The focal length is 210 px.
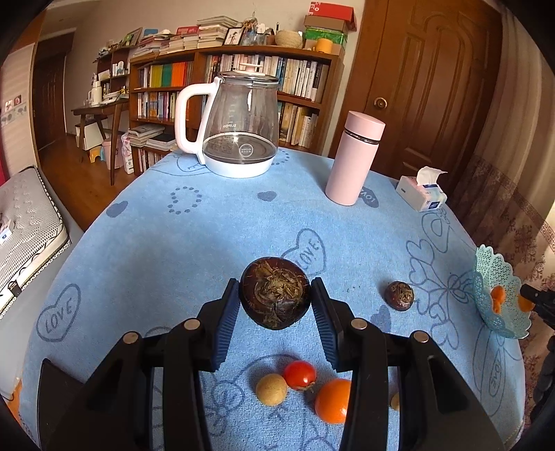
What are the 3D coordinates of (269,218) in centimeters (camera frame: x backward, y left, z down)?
(-30.0, 0.9, -1.4)

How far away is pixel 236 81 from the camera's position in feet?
0.914

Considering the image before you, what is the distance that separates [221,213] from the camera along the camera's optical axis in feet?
0.941

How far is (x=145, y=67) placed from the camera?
1.109m

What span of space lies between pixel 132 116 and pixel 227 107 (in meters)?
1.721

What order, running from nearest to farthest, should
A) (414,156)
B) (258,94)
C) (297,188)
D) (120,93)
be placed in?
(258,94)
(297,188)
(414,156)
(120,93)

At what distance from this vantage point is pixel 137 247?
0.697 ft

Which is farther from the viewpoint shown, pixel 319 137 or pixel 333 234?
pixel 319 137

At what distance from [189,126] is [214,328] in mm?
1447

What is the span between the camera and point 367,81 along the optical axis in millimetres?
866

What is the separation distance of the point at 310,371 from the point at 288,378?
18 millimetres

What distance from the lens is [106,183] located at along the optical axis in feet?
5.012

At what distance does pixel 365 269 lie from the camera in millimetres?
262

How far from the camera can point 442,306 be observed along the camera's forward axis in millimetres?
224

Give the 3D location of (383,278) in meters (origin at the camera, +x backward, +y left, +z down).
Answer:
(-0.255, -0.144, 0.067)

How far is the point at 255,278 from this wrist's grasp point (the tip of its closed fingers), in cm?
2.3

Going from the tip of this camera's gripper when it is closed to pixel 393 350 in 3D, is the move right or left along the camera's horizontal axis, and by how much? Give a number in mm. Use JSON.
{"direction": "right", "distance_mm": 47}

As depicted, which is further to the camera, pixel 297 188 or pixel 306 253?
pixel 297 188

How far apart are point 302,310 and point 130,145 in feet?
6.707

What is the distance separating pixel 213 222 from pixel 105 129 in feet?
9.580

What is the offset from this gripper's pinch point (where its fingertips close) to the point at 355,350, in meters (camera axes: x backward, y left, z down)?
(0.064, -0.030, 0.011)

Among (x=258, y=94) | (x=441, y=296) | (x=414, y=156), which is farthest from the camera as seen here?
(x=414, y=156)

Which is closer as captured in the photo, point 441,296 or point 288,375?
point 288,375

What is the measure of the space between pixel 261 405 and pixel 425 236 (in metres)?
0.390

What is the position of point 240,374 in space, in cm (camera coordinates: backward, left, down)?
(-14.7, 3.0, 12.2)

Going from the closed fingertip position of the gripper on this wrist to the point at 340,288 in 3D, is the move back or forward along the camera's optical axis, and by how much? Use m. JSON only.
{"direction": "forward", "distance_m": 0.103}

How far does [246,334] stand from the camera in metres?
0.176
